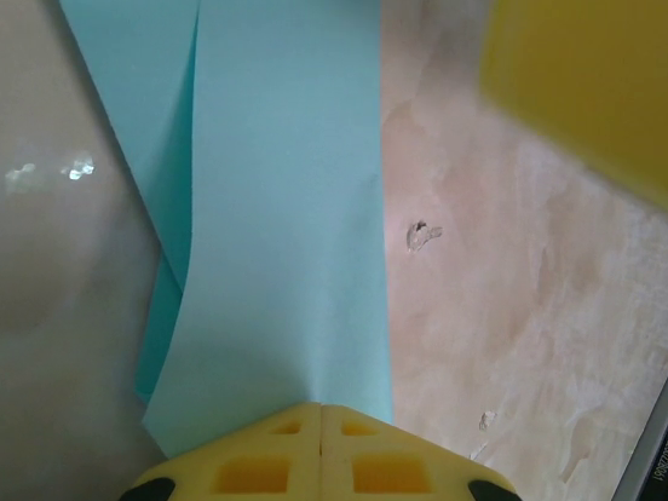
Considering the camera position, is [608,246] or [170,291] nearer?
[170,291]

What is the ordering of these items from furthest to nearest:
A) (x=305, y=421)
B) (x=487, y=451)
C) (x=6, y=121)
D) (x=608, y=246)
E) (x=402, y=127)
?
(x=608, y=246)
(x=487, y=451)
(x=402, y=127)
(x=305, y=421)
(x=6, y=121)

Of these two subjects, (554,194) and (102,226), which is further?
(554,194)

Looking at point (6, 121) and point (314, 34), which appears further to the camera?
point (314, 34)

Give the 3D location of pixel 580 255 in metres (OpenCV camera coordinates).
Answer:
(0.098, 0.002, 0.191)

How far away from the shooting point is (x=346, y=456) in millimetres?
69

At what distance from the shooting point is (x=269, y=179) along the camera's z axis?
8.0cm

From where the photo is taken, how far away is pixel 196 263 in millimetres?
72

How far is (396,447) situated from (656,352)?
0.999 feet

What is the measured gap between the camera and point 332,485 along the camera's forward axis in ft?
0.201

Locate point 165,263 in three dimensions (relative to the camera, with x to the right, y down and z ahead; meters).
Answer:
(-0.025, 0.002, 0.070)

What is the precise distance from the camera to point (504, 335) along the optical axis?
0.498ft

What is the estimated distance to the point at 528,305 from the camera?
0.162m

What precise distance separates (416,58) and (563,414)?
0.531 ft

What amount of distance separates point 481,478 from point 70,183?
6.7 cm

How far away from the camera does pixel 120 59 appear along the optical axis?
6.3 centimetres

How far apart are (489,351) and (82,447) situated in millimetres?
116

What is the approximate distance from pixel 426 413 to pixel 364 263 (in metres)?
0.051

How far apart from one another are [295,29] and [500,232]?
0.089 m

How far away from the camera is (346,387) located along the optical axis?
0.098 metres

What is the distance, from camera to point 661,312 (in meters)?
0.300

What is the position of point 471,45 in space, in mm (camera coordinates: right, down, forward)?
(35, -52, 122)

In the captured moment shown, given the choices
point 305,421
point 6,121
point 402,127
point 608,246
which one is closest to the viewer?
point 6,121
